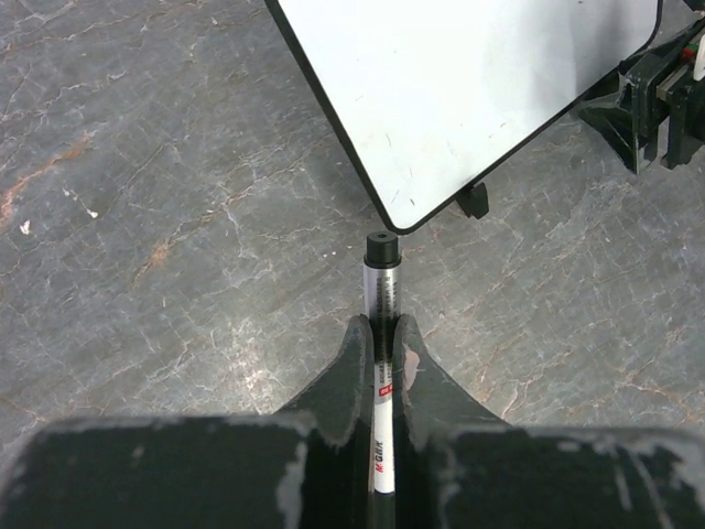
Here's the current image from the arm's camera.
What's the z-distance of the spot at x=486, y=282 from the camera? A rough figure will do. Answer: 40 centimeters.
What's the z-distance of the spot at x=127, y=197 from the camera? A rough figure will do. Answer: 38 centimeters.
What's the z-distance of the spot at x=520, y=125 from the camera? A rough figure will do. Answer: 37 centimeters.
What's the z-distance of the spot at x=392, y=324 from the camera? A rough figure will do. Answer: 13 centimeters.
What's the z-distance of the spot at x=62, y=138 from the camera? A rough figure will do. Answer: 38 centimeters.
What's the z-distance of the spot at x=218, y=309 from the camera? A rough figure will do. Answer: 38 centimeters.
